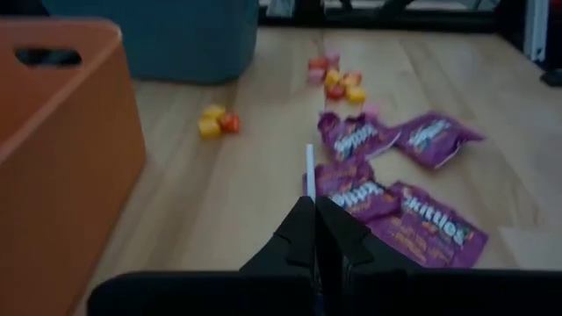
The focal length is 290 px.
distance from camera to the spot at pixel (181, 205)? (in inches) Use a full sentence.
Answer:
The camera is separated from the spot at pixel (181, 205) by 10 in.
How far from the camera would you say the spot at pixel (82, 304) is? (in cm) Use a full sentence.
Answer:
Looking through the camera, the spot at pixel (82, 304) is about 19 cm away.
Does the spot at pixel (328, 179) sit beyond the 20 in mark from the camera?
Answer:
nope
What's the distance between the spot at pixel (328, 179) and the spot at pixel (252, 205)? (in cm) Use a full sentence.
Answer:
In the real scene, the spot at pixel (328, 179) and the spot at pixel (252, 205) are separated by 7 cm, point to point.
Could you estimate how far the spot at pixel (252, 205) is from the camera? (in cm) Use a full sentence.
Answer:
Relative to the camera, the spot at pixel (252, 205) sits at a depth of 25 cm.
